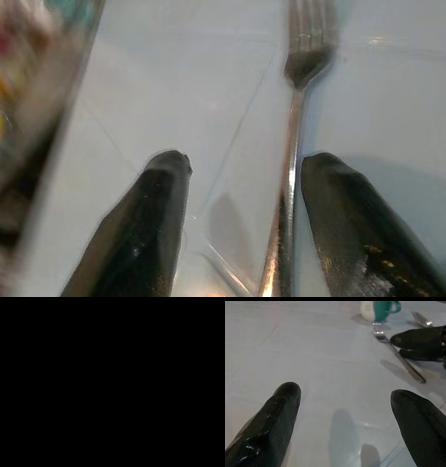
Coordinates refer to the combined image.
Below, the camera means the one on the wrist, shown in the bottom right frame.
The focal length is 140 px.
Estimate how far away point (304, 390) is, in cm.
18.6
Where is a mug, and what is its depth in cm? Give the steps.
Position in the image: (381, 310)
Endpoints: (360, 311), (399, 311)
Size in the image = 399 - 360 = 39 px
Physical size ≈ 9.1 cm
Depth = focal length · physical size / size in the image = 140 · 9.1 / 39 = 32.7 cm
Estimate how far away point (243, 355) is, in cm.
24.2
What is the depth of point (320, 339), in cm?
28.6
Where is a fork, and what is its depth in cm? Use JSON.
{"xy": [398, 356], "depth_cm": 24.9}
